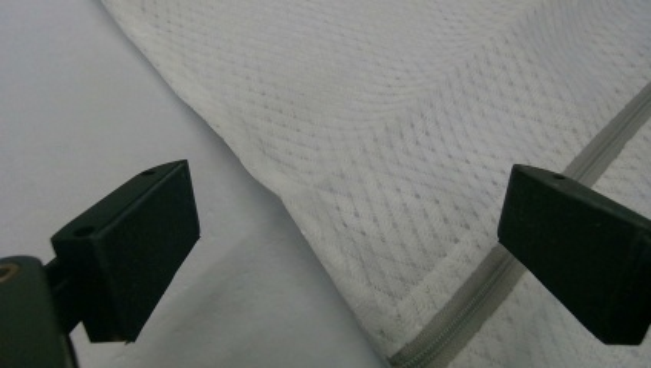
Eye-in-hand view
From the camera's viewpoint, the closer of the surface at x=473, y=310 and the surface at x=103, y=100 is the surface at x=473, y=310.
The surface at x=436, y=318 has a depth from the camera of 12.0 cm.
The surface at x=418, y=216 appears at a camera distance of 13.5 cm.
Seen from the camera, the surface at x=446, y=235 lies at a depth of 13.3 cm.
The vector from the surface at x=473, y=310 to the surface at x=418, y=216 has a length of 4.0 cm.
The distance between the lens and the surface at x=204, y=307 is 12.4 cm.
